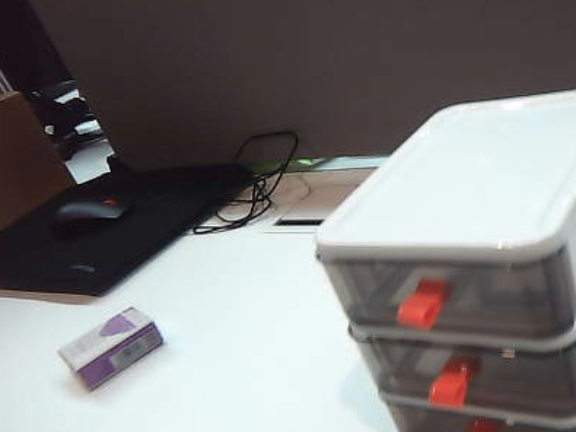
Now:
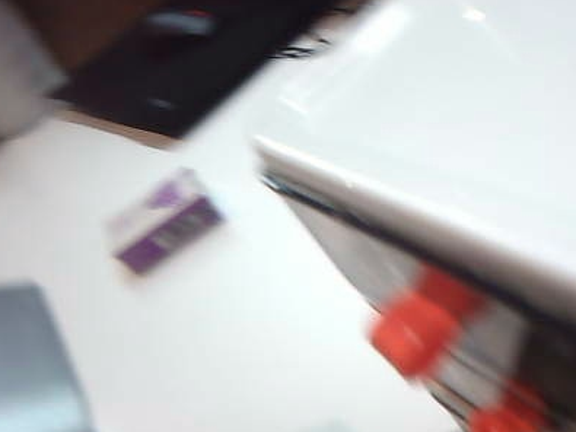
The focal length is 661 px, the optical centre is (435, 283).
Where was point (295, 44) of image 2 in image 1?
[204, 224]
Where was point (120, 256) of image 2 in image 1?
[81, 371]
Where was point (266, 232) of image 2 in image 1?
[208, 347]
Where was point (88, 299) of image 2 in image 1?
[41, 414]
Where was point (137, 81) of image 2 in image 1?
[50, 254]
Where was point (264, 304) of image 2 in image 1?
[221, 389]
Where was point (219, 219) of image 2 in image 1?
[161, 343]
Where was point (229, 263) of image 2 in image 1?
[180, 370]
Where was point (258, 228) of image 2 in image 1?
[201, 345]
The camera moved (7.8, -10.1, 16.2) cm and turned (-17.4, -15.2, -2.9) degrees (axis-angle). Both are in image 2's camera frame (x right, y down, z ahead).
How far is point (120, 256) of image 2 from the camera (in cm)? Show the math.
In image 1: (81, 371)
Lens distortion: small
Without the rotation = (81, 371) rotated by (17.4, 15.2, 2.9) degrees = (283, 156)
Parallax in x = 283 - 120 = 163 px
Pixels from centre = 283 - 435 = -152 px
Depth = (focal length * move right - pixels from centre * move ahead) / parallax = (661 * 7.8 - (-152) * 16.2) / 163 = (5155.8 - (-2462.4)) / 163 = 7618.2 / 163 = 46.7 cm
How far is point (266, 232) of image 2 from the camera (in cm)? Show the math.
In image 1: (208, 347)
Lens distortion: small
Without the rotation = (208, 347) rotated by (17.4, 15.2, 2.9) degrees = (393, 138)
Parallax in x = 393 - 266 = 127 px
Pixels from centre = 393 - 435 = -42 px
Depth = (focal length * move right - pixels from centre * move ahead) / parallax = (661 * 7.8 - (-42) * 16.2) / 127 = (5155.8 - (-680.4)) / 127 = 5836.2 / 127 = 46.0 cm
